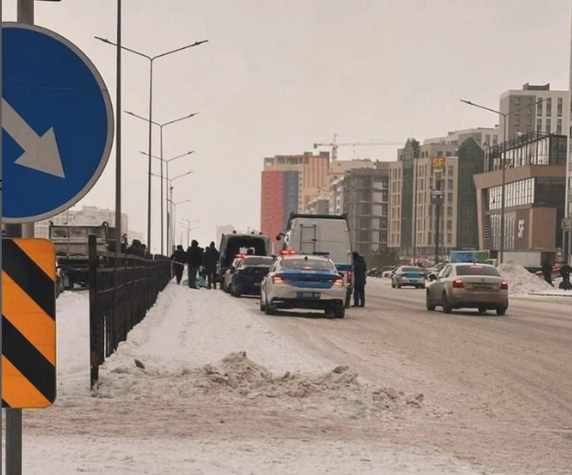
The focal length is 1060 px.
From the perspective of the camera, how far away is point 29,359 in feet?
14.9

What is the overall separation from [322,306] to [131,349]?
517 inches

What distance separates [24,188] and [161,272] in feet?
104

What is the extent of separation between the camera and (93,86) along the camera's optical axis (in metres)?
4.93

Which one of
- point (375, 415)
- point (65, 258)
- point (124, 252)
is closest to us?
point (375, 415)

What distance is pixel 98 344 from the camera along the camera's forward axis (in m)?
10.7

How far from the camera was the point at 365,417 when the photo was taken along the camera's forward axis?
30.3 feet

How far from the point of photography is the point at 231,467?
672cm

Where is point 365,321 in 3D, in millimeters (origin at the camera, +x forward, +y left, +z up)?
(25078, -1886, -1987)

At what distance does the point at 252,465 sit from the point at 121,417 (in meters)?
2.29

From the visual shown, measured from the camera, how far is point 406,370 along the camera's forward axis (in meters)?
13.4

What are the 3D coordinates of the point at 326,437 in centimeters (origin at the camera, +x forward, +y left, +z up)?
(805, -31, -152)

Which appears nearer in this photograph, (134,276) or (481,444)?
(481,444)

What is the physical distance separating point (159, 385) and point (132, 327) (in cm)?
699

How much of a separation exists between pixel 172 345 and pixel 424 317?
1356cm

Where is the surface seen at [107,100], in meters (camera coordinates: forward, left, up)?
(4.98, 0.84, 0.64)

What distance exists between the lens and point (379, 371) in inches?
519

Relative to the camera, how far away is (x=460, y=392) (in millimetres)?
11312

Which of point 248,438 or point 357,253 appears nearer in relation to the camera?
point 248,438

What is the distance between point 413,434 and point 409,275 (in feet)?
203

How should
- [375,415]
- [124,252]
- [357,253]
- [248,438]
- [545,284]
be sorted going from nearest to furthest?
[248,438], [375,415], [124,252], [357,253], [545,284]

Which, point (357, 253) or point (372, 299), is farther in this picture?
point (372, 299)

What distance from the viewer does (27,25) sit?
4730 millimetres
